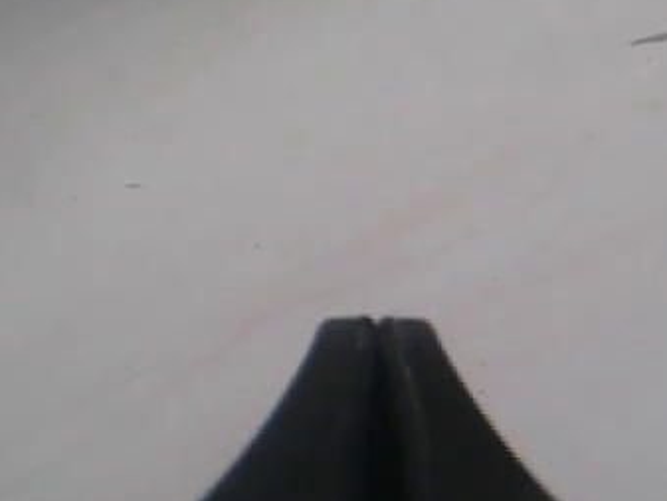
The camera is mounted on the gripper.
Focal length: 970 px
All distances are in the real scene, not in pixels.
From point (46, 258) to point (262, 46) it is 9 centimetres.
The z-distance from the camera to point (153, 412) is 29 centimetres.
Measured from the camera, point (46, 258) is 29 centimetres away.
